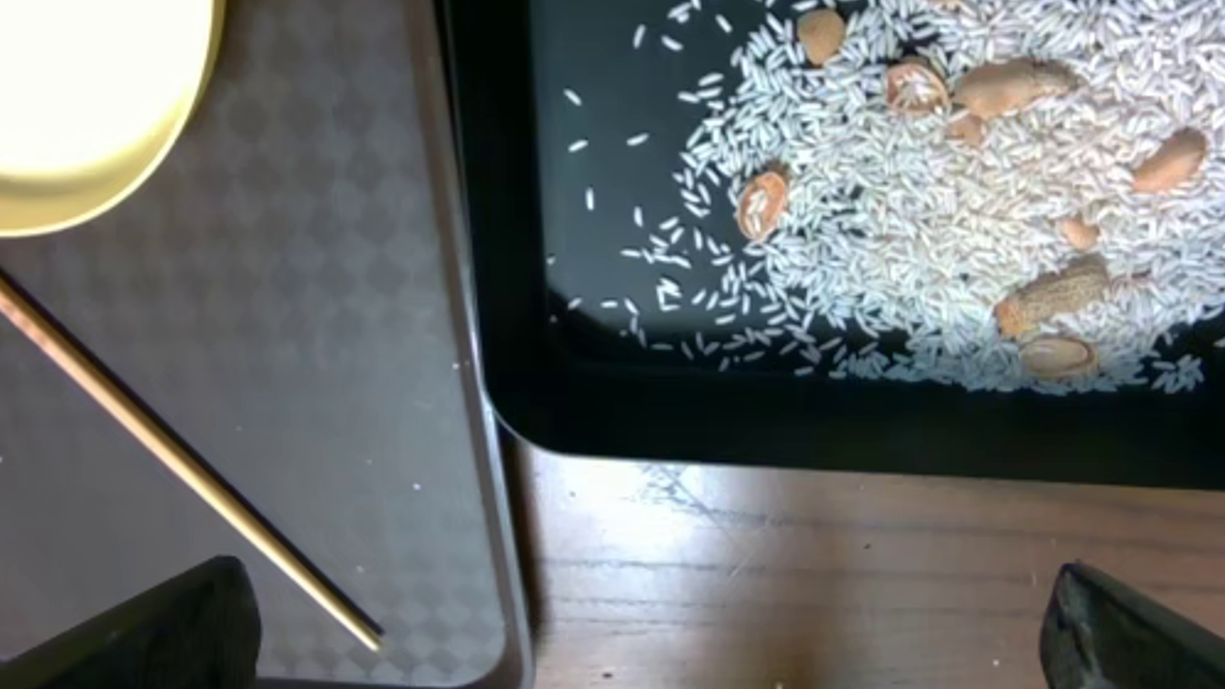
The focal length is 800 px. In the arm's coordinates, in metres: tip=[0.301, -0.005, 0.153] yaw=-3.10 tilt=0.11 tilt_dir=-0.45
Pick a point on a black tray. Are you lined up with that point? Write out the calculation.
Black tray: at (601, 399)
Where the gripper would land: (694, 257)
Offset right in the picture ≈ -0.029 m
Offset up in the picture ≈ -0.045 m
Picture right, in the arm's axes = (cos(yaw), sin(yaw)) = (cos(-3.10), sin(-3.10)) = (-0.999, -0.042)
Picture up, in the arm's axes = (-sin(yaw), cos(yaw)) = (0.042, -0.999)
Move = offset right × picture right + offset up × picture up = -0.029 × (-0.999, -0.042) + (-0.045) × (0.042, -0.999) = (0.027, 0.046) m
New position = tip + move = (0.301, -0.005) + (0.027, 0.046) = (0.328, 0.041) m
Distance to move = √(0.027² + 0.046²) = 0.053 m
Lined up (within 0.02 m)? 0.053 ≥ 0.02, so no
